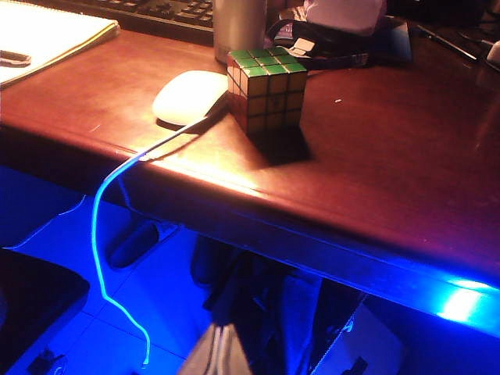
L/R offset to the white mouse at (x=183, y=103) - Left: 6.7 cm
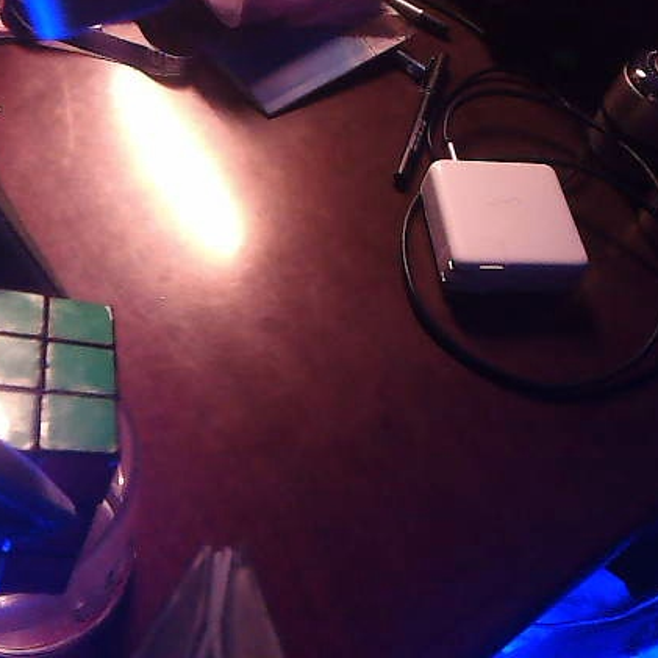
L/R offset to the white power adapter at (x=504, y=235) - Right: 12.3 cm
